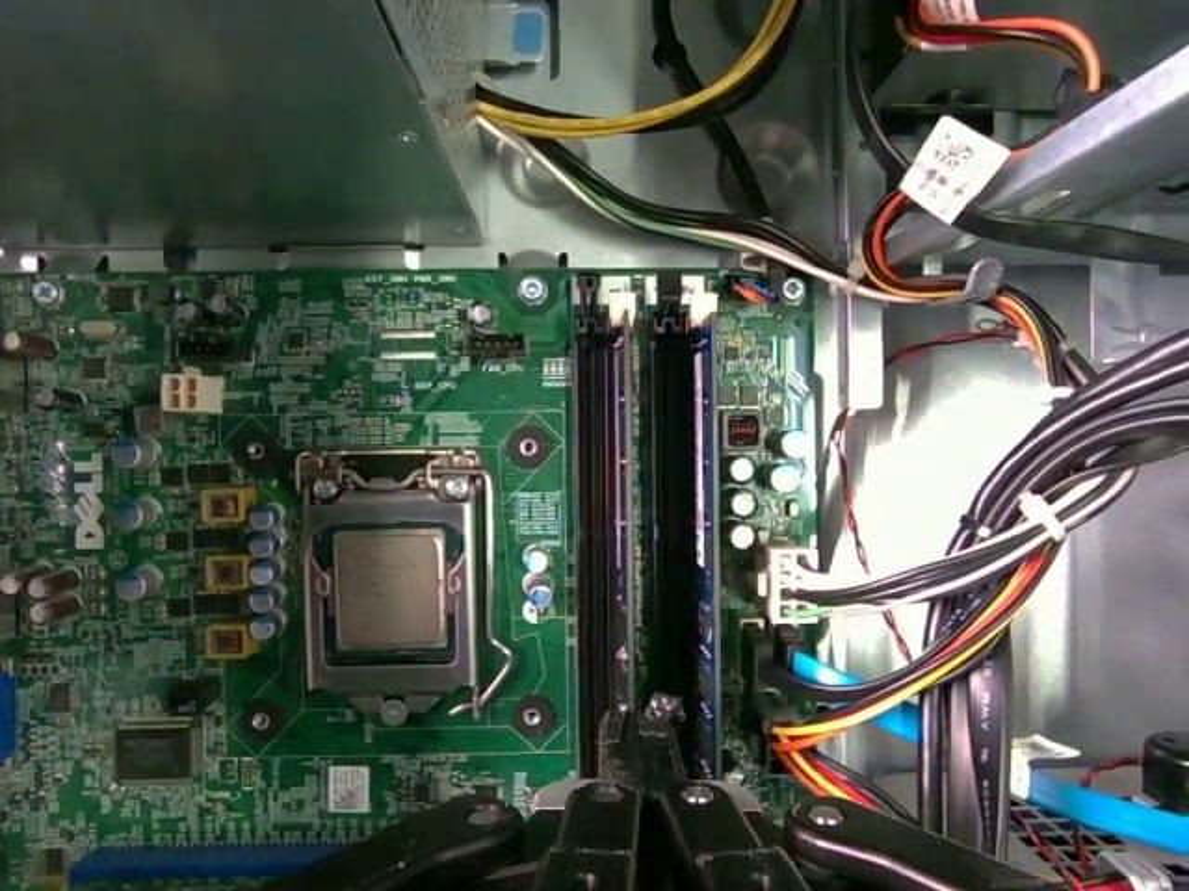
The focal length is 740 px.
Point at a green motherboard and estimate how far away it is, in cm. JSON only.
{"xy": [249, 455], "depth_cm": 20.2}
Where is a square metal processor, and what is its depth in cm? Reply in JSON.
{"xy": [391, 570], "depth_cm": 19.8}
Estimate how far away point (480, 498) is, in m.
0.204
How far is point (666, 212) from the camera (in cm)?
20.0
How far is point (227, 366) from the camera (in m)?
0.202
